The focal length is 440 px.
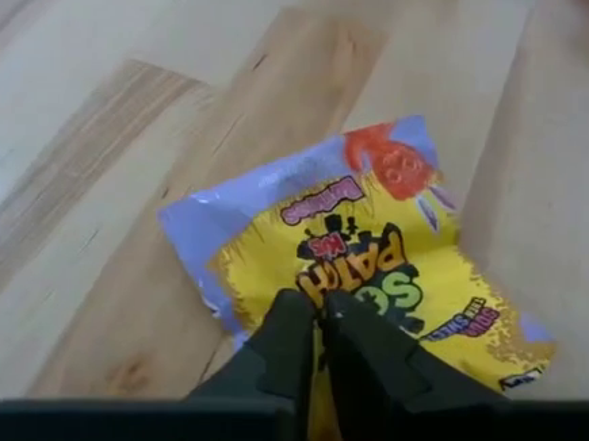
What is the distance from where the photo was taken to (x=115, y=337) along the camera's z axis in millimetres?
112

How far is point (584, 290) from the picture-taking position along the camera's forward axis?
11.8 centimetres

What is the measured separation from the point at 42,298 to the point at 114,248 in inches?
0.91

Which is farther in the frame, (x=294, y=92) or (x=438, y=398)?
(x=294, y=92)

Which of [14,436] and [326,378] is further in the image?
[326,378]

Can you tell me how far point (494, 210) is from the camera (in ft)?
0.423

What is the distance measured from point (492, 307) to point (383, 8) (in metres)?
0.118

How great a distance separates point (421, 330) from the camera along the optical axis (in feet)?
0.346

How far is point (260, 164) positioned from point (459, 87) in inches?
2.87

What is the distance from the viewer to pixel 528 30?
0.532 feet

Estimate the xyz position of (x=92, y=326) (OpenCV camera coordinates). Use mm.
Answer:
(-54, 28, 113)

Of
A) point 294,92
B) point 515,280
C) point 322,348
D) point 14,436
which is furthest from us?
point 294,92

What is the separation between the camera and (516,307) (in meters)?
0.116

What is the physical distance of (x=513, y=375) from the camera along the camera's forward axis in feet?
0.328

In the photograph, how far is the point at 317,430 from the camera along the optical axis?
0.098m

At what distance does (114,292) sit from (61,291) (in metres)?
0.015

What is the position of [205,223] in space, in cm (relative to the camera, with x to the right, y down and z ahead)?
(-2.4, 0.1, 11.7)

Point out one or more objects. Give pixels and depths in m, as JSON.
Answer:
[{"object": "yellow Sour Patch packet", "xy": [368, 276], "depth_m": 0.112}]
